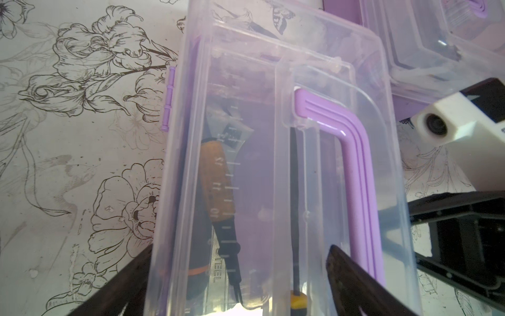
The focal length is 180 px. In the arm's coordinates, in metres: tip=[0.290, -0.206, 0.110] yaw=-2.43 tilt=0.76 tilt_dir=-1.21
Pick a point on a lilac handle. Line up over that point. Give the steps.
Lilac handle: at (355, 169)
Going straight down, the gripper lands at: (215, 227)
Error right in the picture ~ 0.061 m
Error up in the picture ~ 0.043 m
Picture right, in the arm's axes = (cos(yaw), sin(yaw)) = (cos(-2.43), sin(-2.43)) = (-0.757, -0.653)
Picture up, in the arm's axes = (-sin(yaw), cos(yaw)) = (0.653, -0.757)
Move = error right * picture right + error up * picture up = 0.061 * (-0.757, -0.653) + 0.043 * (0.653, -0.757) = (-0.018, -0.072) m
Target = tip + move = (0.290, -0.206) + (-0.018, -0.072) = (0.272, -0.278) m
Distance to move = sqrt((-0.018)**2 + (-0.072)**2) = 0.074 m
Lined up to begin with (within 0.02 m)? 0.074 >= 0.02, so no
